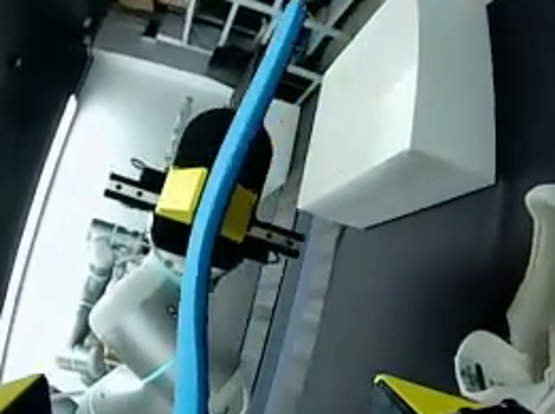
the point at (149, 366) range from camera = 41.5 cm.
measured depth of the point at (103, 5) = 480.9 cm.
farther from camera (the point at (526, 47) vs the point at (160, 387)) = The point at (526, 47).
sensor-to-point at (120, 39) distance = 491.5 cm.
the point at (526, 47) to the point at (300, 366) dist = 77.2 cm.
larger camera distance the point at (300, 366) or the point at (536, 323) = The point at (300, 366).
